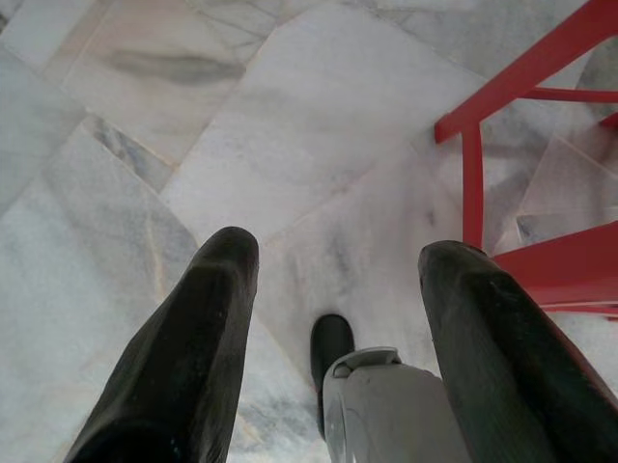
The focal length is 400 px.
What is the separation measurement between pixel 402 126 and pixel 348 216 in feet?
0.622

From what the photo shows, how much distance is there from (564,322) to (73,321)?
0.818 metres

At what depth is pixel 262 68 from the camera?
2.332 feet

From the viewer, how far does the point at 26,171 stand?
684 mm

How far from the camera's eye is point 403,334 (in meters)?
0.644

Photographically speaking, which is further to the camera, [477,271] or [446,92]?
[446,92]

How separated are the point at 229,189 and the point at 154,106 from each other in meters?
0.207

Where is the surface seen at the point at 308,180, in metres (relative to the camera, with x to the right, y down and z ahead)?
(-0.002, -0.089, 0.680)

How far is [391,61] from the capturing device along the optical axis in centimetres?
71.3

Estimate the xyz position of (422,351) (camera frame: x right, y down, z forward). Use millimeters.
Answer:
(184, 195, 640)

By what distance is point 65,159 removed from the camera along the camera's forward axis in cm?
68.7

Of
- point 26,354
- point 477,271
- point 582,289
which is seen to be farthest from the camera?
point 26,354

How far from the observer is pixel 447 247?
9.3 cm

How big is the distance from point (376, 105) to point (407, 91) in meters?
0.064

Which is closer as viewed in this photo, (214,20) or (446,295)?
(446,295)

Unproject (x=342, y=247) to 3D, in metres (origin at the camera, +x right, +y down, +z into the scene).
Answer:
(0.055, 0.025, 0.664)

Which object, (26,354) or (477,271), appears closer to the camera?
(477,271)

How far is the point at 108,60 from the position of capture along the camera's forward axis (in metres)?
0.713

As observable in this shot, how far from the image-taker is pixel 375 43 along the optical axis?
718 mm

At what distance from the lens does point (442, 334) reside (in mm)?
90

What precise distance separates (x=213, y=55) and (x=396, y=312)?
1.837ft

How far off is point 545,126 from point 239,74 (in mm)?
555

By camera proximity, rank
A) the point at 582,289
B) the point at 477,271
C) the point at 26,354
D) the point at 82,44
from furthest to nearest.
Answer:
the point at 82,44 → the point at 26,354 → the point at 582,289 → the point at 477,271
